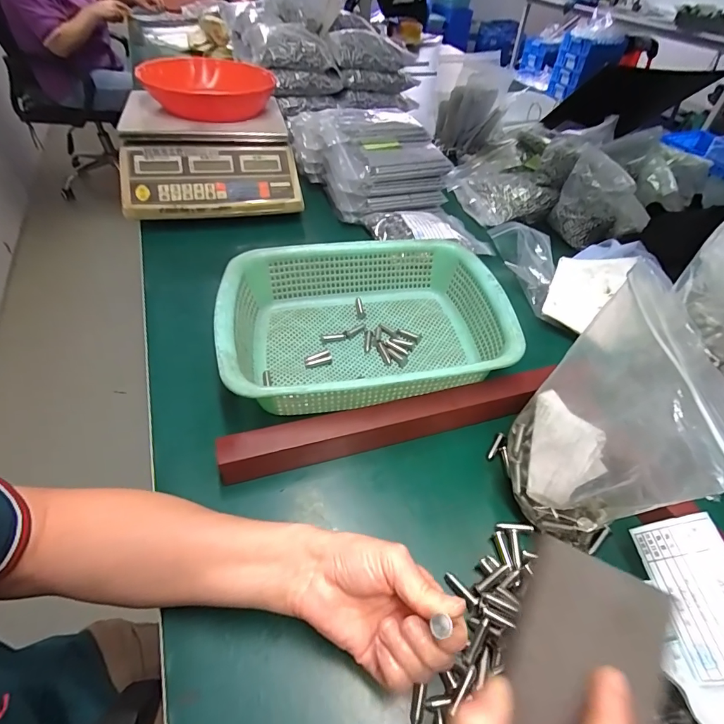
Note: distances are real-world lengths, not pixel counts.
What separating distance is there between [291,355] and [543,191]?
559 millimetres

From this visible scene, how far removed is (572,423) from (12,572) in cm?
39.5

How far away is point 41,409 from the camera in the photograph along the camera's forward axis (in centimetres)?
189.3

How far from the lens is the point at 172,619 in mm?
290

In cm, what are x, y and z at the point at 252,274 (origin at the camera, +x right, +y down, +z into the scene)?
(-12.3, -10.2, 46.6)

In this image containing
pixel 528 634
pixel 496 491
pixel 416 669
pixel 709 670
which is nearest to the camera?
pixel 528 634

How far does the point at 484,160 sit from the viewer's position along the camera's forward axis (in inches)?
31.78

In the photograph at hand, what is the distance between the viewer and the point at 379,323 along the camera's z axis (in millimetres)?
509

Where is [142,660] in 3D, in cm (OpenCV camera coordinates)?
(-20.4, 28.1, 40.3)

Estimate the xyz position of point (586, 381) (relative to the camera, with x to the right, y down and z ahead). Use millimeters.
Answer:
(173, 14, 293)

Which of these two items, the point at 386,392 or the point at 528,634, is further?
the point at 386,392

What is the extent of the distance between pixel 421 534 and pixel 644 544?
0.18 meters

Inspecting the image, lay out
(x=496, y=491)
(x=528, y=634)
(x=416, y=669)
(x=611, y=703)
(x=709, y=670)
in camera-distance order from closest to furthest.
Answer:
(x=611, y=703) < (x=528, y=634) < (x=416, y=669) < (x=709, y=670) < (x=496, y=491)

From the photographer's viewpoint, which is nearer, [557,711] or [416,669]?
[557,711]

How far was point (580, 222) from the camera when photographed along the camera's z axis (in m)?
0.64

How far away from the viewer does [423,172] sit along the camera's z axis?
65.3 cm

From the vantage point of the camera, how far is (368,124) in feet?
2.16

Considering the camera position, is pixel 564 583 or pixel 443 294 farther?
pixel 443 294

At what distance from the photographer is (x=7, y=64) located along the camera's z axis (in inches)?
59.30

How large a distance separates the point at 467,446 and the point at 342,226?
452 mm

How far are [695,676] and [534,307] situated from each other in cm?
40.6

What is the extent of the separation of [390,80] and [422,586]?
104.9cm

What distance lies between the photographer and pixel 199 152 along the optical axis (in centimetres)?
62.7
